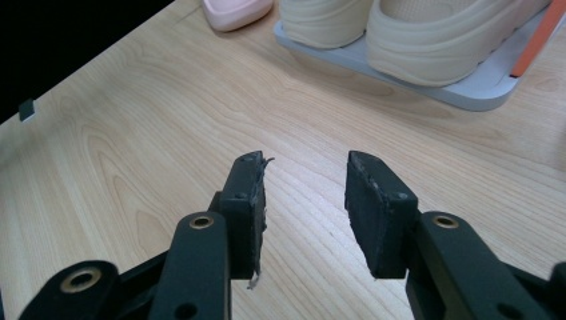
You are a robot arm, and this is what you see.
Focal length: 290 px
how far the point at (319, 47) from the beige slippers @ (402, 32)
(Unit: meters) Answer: 0.097
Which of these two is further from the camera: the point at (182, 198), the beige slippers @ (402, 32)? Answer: point at (182, 198)
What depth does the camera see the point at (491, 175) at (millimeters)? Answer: 186
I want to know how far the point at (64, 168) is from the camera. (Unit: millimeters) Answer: 315
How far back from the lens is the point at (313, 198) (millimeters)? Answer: 212
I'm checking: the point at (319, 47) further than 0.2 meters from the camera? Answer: yes
